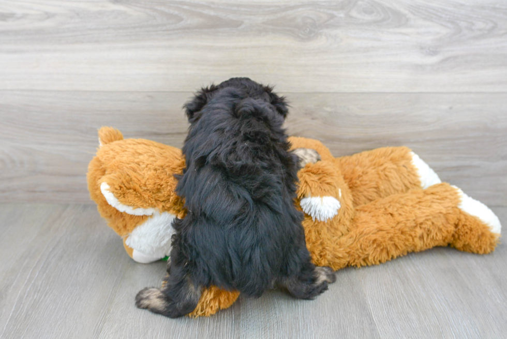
Order the surface at (248, 8) and the plush fox toy by distance to the camera: which is closest?
=> The plush fox toy.
Order the surface at (302, 189) and the surface at (142, 85) by distance to the camera: which is closest?
=> The surface at (302, 189).
camera to the surface at (411, 286) distance pls
Use cm.
=> Roughly 63.0 cm from the viewpoint.
How far do you reckon the surface at (248, 8) is from the plush fox toy located at (326, 195)? Use cm.
=> Approximately 29.5 cm.
How far is it from the surface at (142, 85) over to the surface at (411, 286)? Use cm.
=> About 47.4 cm.
